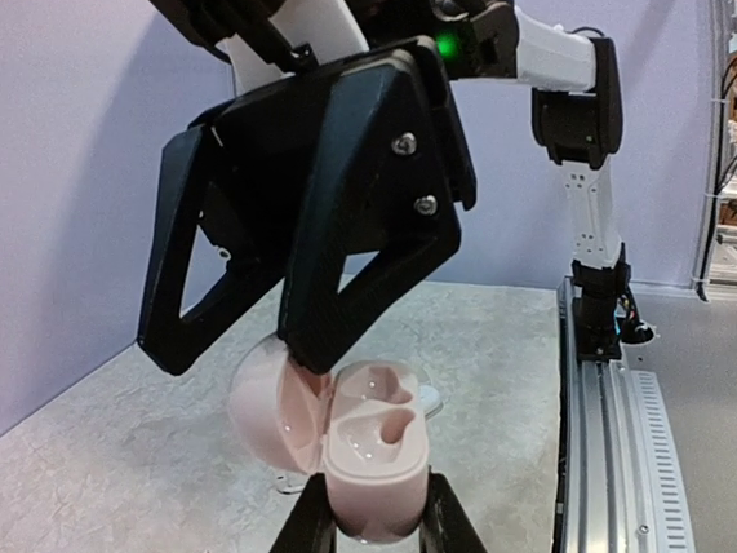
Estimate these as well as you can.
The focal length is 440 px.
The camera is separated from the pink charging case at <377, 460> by eight centimetres.
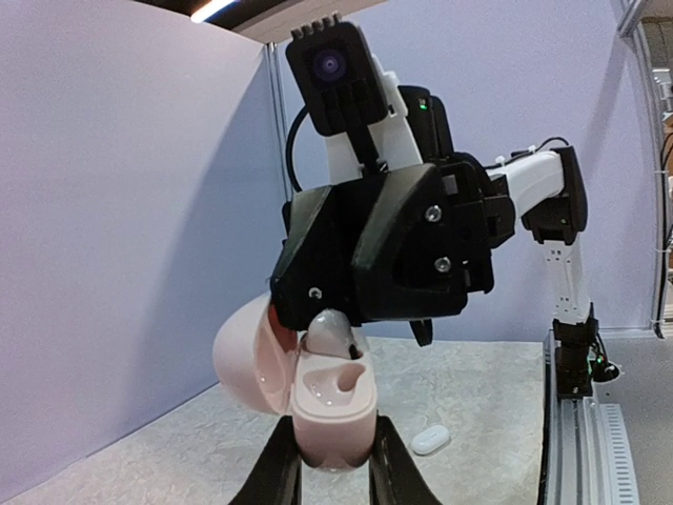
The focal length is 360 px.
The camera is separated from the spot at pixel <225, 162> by eighty-nine centimetres.
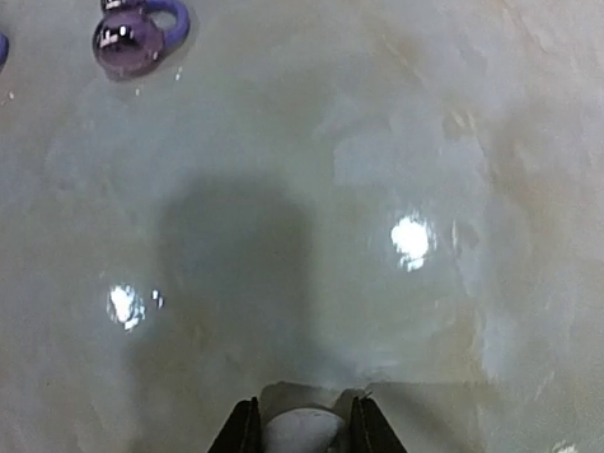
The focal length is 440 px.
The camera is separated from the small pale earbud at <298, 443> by nine centimetres.
